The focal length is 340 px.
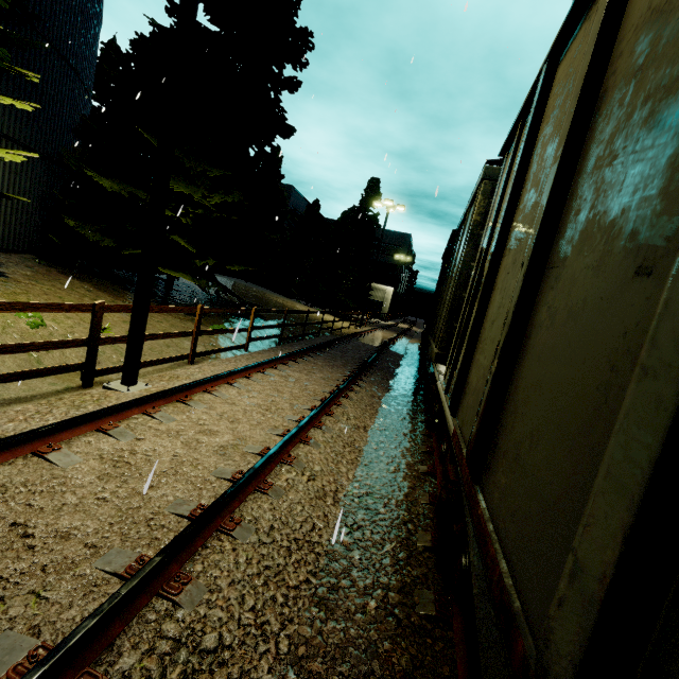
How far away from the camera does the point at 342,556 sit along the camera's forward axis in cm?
310

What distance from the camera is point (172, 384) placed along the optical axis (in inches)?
239

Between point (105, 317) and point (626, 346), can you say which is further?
point (105, 317)

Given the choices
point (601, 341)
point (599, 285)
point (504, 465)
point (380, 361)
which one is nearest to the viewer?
point (601, 341)

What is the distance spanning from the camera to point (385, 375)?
1166cm

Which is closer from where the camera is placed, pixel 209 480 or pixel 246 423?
pixel 209 480

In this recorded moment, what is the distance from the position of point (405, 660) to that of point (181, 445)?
3.19m

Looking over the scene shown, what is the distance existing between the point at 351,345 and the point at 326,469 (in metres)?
12.2

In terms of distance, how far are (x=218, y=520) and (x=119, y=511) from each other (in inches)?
33.0

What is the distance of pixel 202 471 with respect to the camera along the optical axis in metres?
3.76

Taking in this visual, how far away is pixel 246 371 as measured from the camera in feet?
24.9

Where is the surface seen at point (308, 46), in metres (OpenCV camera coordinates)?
(-1.16, -10.85, 12.55)

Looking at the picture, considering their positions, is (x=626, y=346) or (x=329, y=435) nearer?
(x=626, y=346)

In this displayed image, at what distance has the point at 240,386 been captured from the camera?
6762 mm

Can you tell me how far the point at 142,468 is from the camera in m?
3.58

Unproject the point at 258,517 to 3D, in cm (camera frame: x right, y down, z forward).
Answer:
(-77, 170, 324)

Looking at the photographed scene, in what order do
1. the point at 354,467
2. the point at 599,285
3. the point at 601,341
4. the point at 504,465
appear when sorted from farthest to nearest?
the point at 354,467 > the point at 504,465 > the point at 599,285 > the point at 601,341

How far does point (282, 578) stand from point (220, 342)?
8.12m

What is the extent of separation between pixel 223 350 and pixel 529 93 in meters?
8.33

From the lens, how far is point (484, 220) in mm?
5648

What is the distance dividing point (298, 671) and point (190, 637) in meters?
0.70

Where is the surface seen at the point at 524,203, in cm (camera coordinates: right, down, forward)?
(131, -97, 241)

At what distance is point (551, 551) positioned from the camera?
0.94 meters
